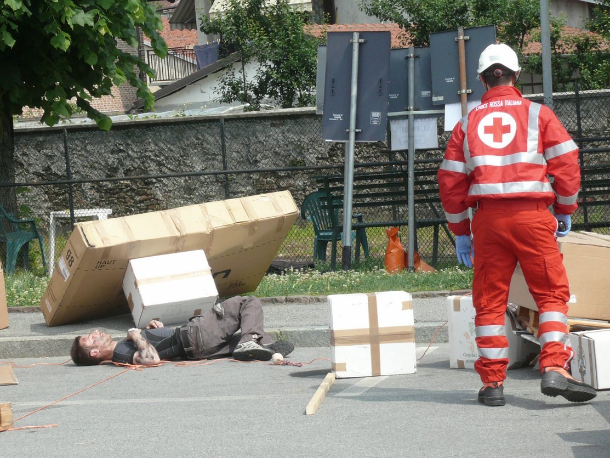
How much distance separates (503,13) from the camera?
51.0 meters

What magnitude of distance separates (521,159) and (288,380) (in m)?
3.99

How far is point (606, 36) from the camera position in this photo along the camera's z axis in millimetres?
51214

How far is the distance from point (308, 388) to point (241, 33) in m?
40.7

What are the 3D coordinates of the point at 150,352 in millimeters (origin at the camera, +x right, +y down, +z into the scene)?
(-1323, 1061, 17277)

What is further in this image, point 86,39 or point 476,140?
point 86,39

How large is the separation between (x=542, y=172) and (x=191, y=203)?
23.8m

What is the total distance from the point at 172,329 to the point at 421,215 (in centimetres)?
1131

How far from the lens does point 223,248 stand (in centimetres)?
2035

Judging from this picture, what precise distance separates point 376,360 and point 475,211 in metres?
2.70

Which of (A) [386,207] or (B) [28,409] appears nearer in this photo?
(B) [28,409]

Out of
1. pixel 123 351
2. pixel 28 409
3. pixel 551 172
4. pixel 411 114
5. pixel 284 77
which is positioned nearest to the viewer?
pixel 551 172

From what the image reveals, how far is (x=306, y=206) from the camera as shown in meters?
26.9

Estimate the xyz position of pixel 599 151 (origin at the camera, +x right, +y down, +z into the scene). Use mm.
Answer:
(3965, -1047, 27131)

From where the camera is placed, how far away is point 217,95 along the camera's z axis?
195 ft

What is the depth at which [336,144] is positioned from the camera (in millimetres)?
35993

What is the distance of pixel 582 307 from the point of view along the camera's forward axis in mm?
14674

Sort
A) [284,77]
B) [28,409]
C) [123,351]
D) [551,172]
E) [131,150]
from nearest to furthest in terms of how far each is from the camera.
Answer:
[551,172] < [28,409] < [123,351] < [131,150] < [284,77]

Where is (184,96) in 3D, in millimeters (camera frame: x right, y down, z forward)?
(-3739, -4131, 62977)

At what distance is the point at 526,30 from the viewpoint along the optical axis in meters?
51.2

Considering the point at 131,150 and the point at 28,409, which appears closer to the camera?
the point at 28,409

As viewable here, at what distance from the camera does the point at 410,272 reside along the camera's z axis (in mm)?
23736

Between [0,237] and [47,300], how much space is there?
23.9 ft
